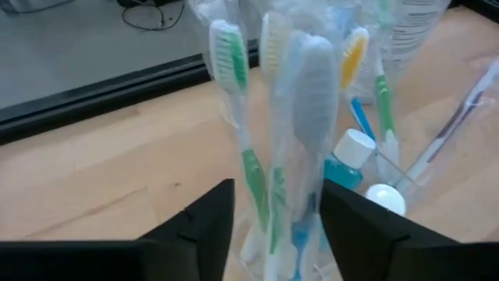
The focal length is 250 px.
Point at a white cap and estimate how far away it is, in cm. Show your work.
Location: (355, 145)
Endpoints: (344, 163), (364, 134)
Size in the image = sqrt((364 - 344)^2 + (163 - 134)^2) = 35 px
Physical size ≈ 2.5 cm
Distance from the camera = focal length * physical size / size in the image = 250 * 2.5 / 35 = 17.9 cm
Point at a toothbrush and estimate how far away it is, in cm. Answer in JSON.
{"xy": [229, 51], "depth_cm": 10.5}
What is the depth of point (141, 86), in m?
0.303
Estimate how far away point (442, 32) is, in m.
0.427
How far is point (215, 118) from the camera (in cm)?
29.9
